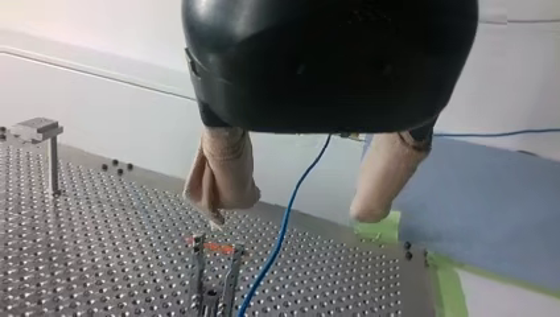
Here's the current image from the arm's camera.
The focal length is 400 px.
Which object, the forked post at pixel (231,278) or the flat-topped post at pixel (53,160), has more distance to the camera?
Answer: Looks like the flat-topped post.
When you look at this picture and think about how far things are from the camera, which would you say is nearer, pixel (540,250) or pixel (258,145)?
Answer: The nearer one is pixel (540,250).
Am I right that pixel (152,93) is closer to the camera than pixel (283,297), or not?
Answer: No
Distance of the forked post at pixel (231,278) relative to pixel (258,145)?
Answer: About 88.7 centimeters apart.
